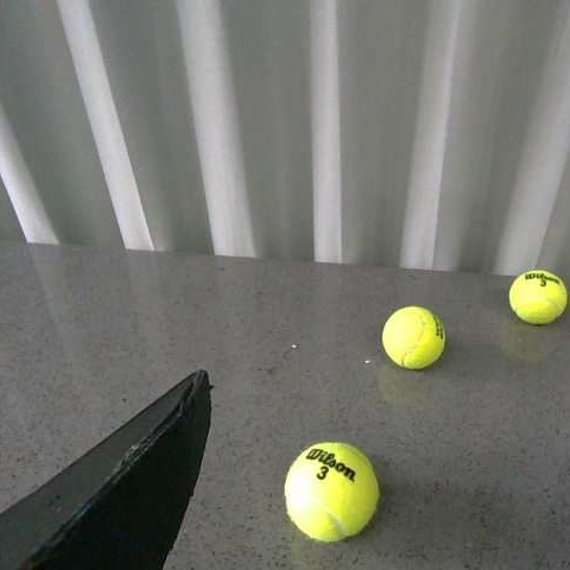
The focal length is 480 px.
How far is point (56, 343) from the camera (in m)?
0.524
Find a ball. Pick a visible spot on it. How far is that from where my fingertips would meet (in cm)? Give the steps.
Where the fingertips would meet: pixel (398, 391), depth ≈ 10.2 cm
Ball: pixel (331, 486), depth ≈ 32.4 cm
Forward = object depth − fingertip depth = 32.4 − 10.2 = 22.2 cm
Right of the fingertips ≈ -2.6 cm
Down from the fingertips ≈ 11.2 cm
Total distance = √(forward² + right² + down²) = √(22.2² + (-2.6)² + 11.2²) = 25.0 cm
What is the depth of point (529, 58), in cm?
56.2
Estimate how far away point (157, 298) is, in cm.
61.4
